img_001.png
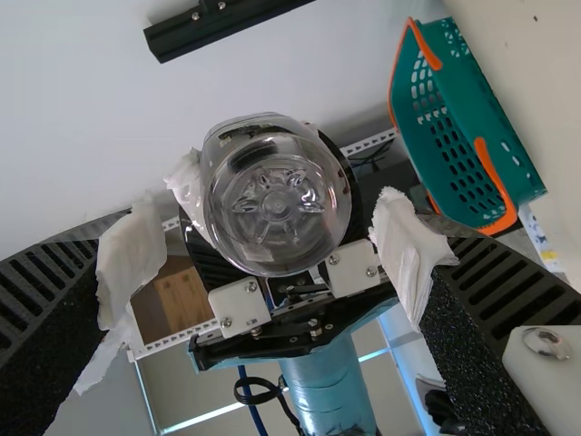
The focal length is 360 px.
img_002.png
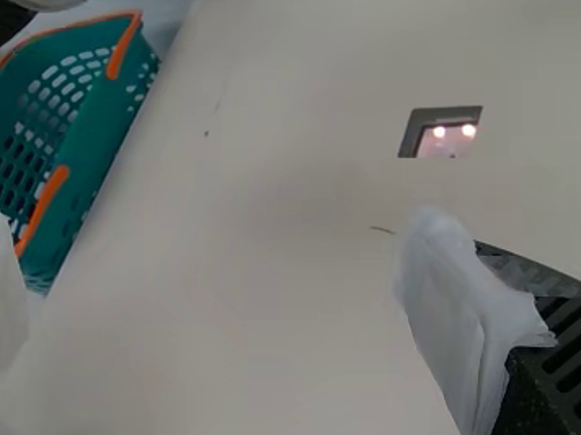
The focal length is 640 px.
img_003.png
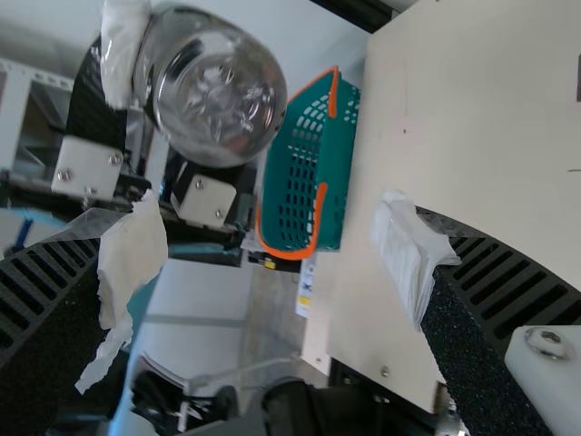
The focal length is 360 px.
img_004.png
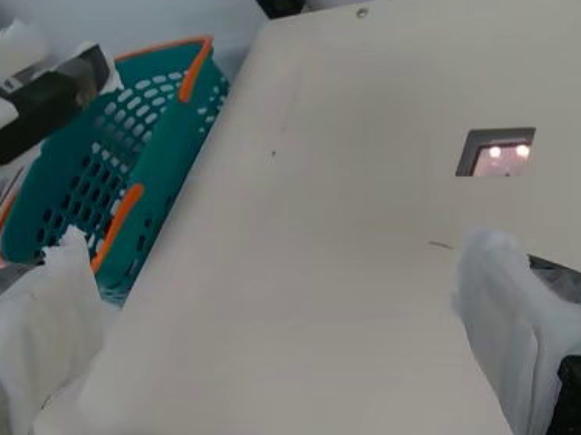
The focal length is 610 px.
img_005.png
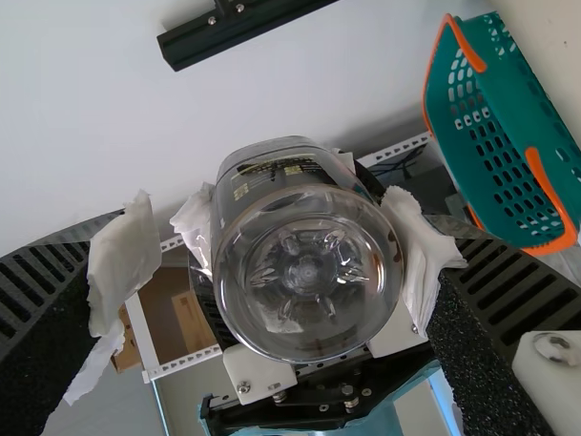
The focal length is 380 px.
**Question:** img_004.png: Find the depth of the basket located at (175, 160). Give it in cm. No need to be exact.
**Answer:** 77

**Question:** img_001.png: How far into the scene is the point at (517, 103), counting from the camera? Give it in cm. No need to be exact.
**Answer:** 49

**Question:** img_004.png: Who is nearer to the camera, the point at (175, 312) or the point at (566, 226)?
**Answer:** point at (566, 226)

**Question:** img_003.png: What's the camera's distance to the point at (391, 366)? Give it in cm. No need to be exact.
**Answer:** 50

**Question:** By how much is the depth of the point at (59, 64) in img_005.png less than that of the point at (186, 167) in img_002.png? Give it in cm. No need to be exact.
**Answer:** 15

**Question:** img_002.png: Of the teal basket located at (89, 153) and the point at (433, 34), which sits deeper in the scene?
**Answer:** teal basket located at (89, 153)

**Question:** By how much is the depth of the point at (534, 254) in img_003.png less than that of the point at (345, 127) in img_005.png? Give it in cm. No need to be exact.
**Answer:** 74

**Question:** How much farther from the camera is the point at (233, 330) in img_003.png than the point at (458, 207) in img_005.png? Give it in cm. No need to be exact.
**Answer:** 127

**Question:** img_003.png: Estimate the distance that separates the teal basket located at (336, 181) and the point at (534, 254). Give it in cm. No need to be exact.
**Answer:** 35

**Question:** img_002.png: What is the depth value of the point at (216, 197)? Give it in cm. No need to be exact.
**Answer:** 64

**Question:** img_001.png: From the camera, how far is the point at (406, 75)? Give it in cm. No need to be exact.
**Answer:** 76

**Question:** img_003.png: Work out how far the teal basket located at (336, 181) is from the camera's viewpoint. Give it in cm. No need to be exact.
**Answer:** 65

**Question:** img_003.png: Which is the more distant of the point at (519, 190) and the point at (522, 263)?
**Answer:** point at (519, 190)

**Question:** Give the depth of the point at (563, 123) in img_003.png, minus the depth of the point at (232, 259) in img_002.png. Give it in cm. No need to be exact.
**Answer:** -24

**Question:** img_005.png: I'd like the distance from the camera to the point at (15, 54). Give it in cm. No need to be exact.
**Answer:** 50

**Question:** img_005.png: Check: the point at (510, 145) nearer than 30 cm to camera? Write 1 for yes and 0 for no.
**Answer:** 0

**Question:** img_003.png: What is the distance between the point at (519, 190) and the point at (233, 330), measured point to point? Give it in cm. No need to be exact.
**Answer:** 224

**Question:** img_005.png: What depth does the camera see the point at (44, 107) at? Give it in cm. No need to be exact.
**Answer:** 61

